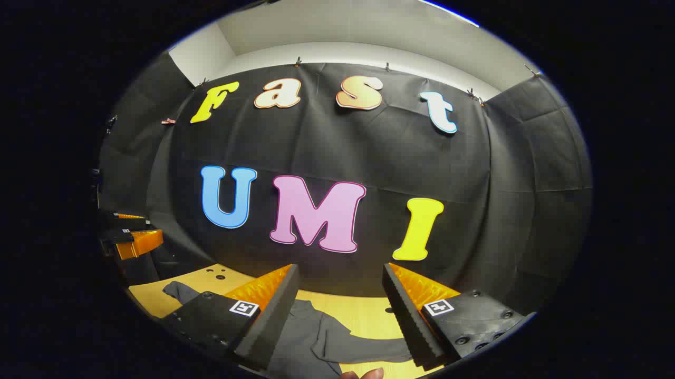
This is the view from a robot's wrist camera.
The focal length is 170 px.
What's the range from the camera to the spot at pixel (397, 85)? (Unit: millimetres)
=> approx. 684 millimetres
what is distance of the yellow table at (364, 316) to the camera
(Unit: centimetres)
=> approx. 53.0 centimetres
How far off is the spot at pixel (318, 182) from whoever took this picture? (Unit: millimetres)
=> approx. 633 millimetres
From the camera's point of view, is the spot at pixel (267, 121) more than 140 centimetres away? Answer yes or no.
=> no
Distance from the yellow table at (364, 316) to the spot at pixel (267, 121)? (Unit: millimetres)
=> approx. 1038 millimetres
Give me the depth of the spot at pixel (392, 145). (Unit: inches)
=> approx. 24.9 inches
